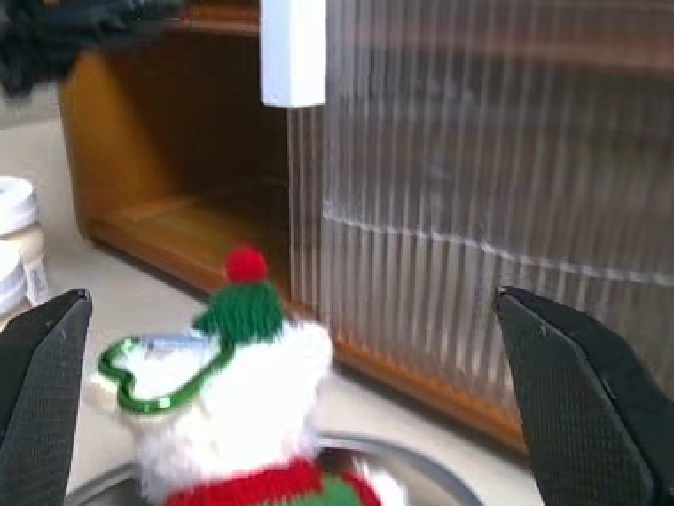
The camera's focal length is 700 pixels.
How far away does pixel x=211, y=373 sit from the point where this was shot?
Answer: 19.4 cm.
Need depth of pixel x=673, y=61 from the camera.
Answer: I'd say 22.2 cm.
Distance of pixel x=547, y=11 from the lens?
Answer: The depth is 23.7 cm.
